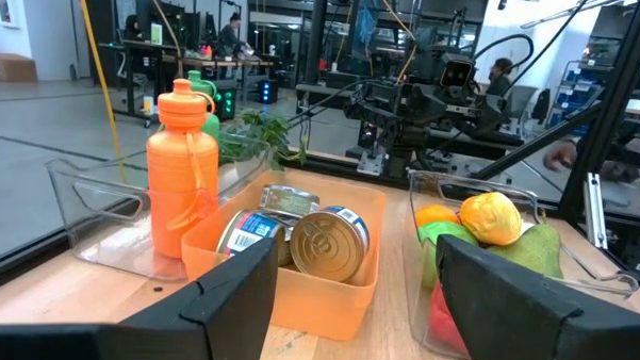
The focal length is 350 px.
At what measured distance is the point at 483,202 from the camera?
0.37 meters

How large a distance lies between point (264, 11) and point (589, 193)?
483.3 cm

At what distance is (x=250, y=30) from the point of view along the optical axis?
479.7 centimetres

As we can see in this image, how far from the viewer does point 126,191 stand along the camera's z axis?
13.55 inches

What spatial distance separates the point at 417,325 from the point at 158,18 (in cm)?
480.1

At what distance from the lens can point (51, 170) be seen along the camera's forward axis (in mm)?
338

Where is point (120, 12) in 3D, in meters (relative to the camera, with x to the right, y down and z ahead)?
(-2.364, -1.992, 4.124)

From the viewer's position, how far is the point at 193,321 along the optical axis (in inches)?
2.28

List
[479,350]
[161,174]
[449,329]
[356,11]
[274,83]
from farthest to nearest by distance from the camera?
[274,83], [356,11], [161,174], [449,329], [479,350]

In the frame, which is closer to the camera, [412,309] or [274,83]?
[412,309]

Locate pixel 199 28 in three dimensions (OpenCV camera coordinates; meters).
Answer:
(-1.595, -2.013, 4.610)

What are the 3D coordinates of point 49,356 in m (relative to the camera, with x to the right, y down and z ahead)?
(-0.028, 0.018, 0.035)

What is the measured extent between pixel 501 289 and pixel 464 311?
19 millimetres

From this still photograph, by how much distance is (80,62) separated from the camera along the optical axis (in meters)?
5.15

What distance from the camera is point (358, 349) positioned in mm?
306

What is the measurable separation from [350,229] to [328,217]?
0.089 ft

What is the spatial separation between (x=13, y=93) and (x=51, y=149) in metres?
2.48

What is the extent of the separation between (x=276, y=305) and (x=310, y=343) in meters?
0.05

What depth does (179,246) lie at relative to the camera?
37.4 centimetres

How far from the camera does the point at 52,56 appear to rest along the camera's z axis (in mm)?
4817

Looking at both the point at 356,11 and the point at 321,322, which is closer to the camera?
the point at 321,322

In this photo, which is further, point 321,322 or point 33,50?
point 33,50

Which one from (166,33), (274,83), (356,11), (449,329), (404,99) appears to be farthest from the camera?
(274,83)
